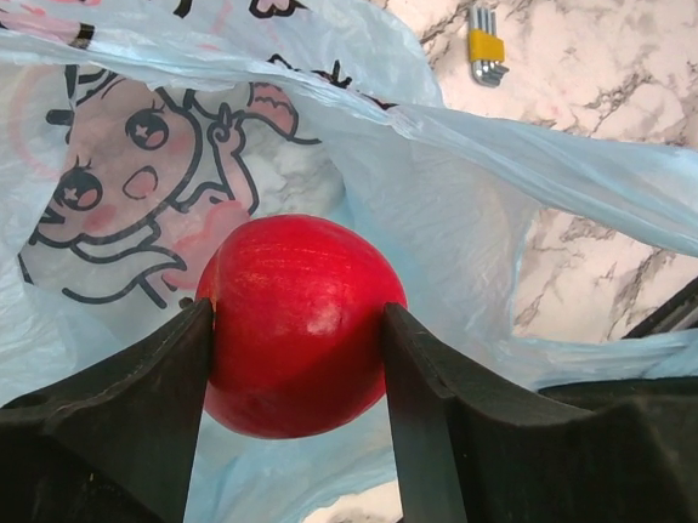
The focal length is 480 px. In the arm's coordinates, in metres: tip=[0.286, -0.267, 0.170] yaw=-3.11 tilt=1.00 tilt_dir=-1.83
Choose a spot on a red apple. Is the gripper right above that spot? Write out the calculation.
Red apple: at (298, 288)
Going straight down, the gripper lands at: (298, 314)
Offset right in the image ≈ -0.006 m
Offset up in the image ≈ 0.008 m
Image right, in the arm's axes = (cos(yaw), sin(yaw)) = (cos(-3.11), sin(-3.11)) = (-1.000, -0.032)
Image up, in the arm's axes = (-sin(yaw), cos(yaw)) = (0.032, -1.000)
Move = offset right × image right + offset up × image up = -0.006 × (-1.000, -0.032) + 0.008 × (0.032, -1.000) = (0.006, -0.008) m
Target = tip + move = (0.286, -0.267) + (0.006, -0.008) = (0.292, -0.275) m
Distance to move = √(0.006² + (-0.008)²) = 0.010 m
Lined up (within 0.02 m)? 0.010 < 0.02, so yes
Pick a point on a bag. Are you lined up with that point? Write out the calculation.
Bag: at (125, 115)
Going straight down, the gripper lands at: (298, 314)
Offset right in the image ≈ -0.049 m
Offset up in the image ≈ 0.106 m
Image right, in the arm's axes = (cos(yaw), sin(yaw)) = (cos(-3.11), sin(-3.11)) = (-1.000, -0.032)
Image up, in the arm's axes = (-sin(yaw), cos(yaw)) = (0.032, -1.000)
Move = offset right × image right + offset up × image up = -0.049 × (-1.000, -0.032) + 0.106 × (0.032, -1.000) = (0.052, -0.104) m
Target = tip + move = (0.286, -0.267) + (0.052, -0.104) = (0.338, -0.371) m
Distance to move = √(0.052² + (-0.104)²) = 0.116 m
Lined up (within 0.02 m)? 0.116 ≥ 0.02, so no
